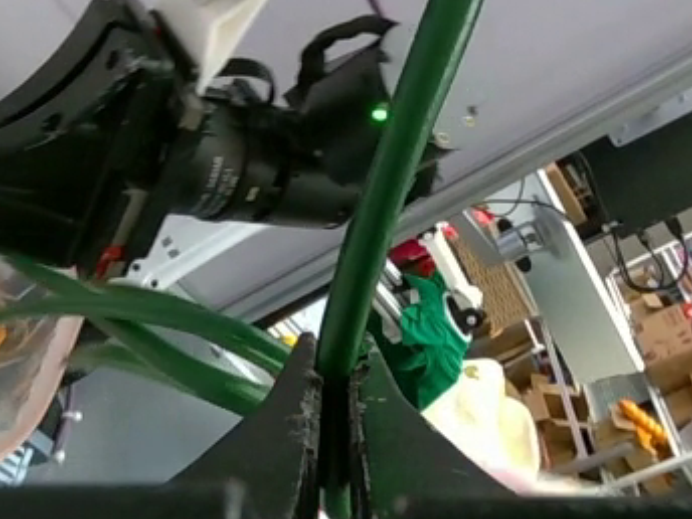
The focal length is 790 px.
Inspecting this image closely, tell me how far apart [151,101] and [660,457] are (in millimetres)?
4260

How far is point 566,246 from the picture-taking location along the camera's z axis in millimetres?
1078

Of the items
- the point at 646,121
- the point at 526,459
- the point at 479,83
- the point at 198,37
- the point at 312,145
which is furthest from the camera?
the point at 526,459

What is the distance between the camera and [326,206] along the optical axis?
0.384m

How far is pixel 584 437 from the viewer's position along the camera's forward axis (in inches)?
164.25

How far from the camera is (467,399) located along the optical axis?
1918mm

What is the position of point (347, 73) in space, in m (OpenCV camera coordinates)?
(0.000, -0.076, 0.318)

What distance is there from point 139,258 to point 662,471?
4.220 metres

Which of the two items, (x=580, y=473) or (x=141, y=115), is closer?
(x=141, y=115)

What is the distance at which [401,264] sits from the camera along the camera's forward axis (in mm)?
1615

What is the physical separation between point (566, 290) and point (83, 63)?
0.915 m

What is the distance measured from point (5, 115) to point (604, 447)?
165.73 inches

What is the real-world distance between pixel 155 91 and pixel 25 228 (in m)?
0.080

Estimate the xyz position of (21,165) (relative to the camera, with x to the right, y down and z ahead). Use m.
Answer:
(-0.124, -0.036, 0.299)

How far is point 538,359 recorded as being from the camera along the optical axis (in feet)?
13.845

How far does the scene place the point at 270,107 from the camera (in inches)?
13.87

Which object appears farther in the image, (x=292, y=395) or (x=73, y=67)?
(x=73, y=67)

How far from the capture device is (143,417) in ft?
2.611

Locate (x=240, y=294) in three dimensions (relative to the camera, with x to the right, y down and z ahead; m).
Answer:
(-0.131, 0.043, 0.974)

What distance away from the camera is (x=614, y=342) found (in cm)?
106.9

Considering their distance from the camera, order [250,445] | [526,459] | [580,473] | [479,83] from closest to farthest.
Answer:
[250,445] → [479,83] → [526,459] → [580,473]

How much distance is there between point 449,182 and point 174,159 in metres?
0.572

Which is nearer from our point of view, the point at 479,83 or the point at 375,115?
the point at 375,115
